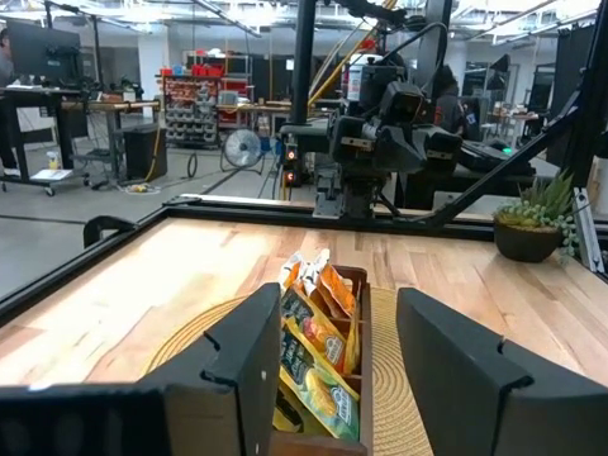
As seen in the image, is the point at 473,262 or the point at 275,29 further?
the point at 275,29

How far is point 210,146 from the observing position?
4778 mm

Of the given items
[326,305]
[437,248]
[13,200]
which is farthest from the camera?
[13,200]

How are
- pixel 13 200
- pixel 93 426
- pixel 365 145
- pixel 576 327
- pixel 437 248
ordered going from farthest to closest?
pixel 13 200 → pixel 437 248 → pixel 365 145 → pixel 576 327 → pixel 93 426

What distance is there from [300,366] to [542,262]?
1.726 feet

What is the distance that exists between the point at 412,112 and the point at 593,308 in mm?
345

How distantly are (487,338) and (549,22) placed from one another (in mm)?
4973

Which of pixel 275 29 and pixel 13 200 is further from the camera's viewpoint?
pixel 275 29

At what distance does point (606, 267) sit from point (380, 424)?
63.9 centimetres

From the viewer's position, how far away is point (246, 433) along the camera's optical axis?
0.067 metres

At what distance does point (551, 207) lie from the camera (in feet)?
2.182

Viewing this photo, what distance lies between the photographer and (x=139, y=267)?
57.6cm

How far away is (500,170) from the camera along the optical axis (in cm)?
70.5

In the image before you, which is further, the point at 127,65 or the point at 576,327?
the point at 127,65

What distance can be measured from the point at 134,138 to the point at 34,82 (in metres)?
0.931

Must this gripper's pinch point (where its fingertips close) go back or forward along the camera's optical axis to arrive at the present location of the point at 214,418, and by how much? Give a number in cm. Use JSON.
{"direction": "back", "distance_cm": 5.9}

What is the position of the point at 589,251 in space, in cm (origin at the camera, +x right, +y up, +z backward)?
(44.8, -3.7, -63.4)

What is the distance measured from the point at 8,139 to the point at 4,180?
38.1cm

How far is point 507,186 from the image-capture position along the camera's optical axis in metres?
0.754

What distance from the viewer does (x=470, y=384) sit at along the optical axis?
6.9 centimetres

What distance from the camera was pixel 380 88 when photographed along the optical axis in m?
0.572

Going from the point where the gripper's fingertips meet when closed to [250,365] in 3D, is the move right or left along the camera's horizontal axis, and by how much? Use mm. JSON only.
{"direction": "left", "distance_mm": 20}

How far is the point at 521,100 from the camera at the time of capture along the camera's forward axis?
4.176 m

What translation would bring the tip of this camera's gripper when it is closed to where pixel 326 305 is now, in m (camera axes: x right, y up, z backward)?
(0.010, -0.055, -0.285)

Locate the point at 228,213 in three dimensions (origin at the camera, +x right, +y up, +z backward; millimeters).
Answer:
(-141, 27, -770)

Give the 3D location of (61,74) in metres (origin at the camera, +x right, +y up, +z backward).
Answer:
(-2.152, 1.365, -3.635)

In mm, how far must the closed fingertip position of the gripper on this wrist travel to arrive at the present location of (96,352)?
379
